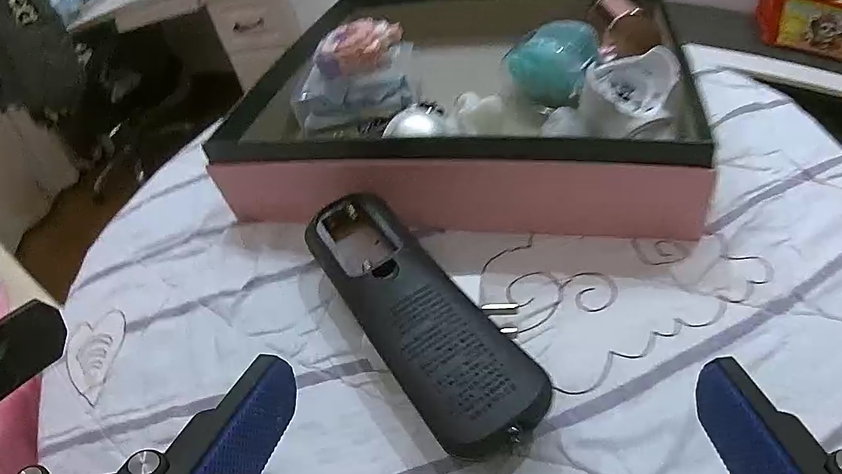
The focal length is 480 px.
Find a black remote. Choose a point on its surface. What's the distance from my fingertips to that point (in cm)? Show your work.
Where the fingertips would meet: at (497, 358), depth ≈ 12.9 cm
Black remote: at (473, 386), depth ≈ 16.1 cm
Forward = object depth − fingertip depth = 16.1 − 12.9 = 3.2 cm
Right of the fingertips ≈ -0.8 cm
Down from the fingertips ≈ 1.9 cm
Straight-line distance = √(forward² + right² + down²) = √(3.2² + (-0.8)² + 1.9²) = 3.8 cm
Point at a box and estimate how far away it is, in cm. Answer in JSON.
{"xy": [494, 185], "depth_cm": 22.9}
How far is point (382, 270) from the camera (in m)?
0.203
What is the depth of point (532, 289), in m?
0.224
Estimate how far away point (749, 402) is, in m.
0.085
